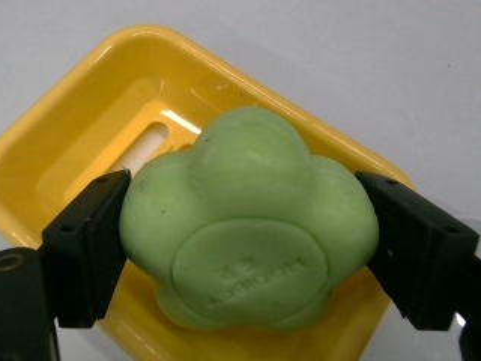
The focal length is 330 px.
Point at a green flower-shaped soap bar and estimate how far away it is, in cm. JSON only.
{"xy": [250, 221], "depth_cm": 6.6}
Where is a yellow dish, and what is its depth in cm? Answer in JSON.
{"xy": [151, 86], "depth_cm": 14.1}
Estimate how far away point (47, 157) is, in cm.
12.2
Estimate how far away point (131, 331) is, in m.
0.090
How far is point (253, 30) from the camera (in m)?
0.169
